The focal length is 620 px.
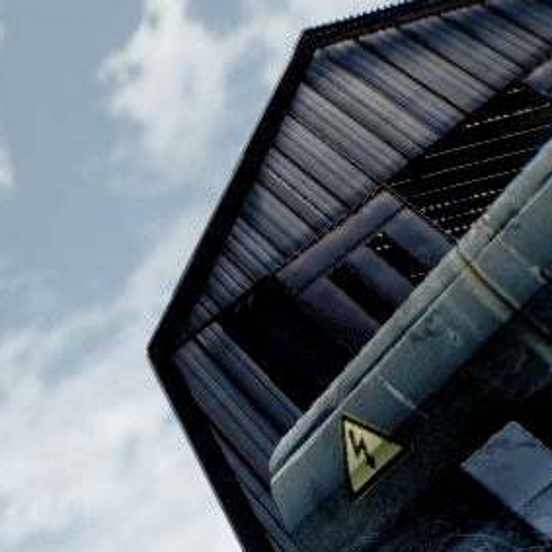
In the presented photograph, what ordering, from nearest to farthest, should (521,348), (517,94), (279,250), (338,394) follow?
(521,348)
(338,394)
(279,250)
(517,94)

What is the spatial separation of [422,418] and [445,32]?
24.6 meters

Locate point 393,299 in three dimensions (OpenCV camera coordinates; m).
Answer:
(3.18, 0.84, 18.80)

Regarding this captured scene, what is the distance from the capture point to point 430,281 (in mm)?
1731

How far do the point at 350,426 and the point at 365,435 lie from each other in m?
0.06

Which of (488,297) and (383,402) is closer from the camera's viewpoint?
(488,297)

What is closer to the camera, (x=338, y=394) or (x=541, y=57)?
(x=338, y=394)

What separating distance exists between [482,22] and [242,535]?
18.9m

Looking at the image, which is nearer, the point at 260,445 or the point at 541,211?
the point at 541,211

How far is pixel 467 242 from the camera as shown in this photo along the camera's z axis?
1672 mm

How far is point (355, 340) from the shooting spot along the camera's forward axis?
59.6 feet

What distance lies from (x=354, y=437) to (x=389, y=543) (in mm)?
271

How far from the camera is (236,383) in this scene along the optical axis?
696 inches

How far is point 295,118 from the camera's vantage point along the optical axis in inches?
887

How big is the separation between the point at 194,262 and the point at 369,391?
59.3ft

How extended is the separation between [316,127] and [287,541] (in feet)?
44.0

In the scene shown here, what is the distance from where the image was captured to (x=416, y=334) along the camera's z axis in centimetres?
162

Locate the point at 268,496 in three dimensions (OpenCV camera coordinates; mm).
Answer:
(-213, 5884, 16039)

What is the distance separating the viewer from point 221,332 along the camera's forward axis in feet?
60.7

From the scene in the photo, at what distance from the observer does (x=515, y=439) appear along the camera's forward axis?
1.30 meters

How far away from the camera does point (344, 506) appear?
1.59m

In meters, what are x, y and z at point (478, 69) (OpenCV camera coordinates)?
(6.27, -6.39, 23.23)

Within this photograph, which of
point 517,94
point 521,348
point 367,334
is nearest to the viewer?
point 521,348
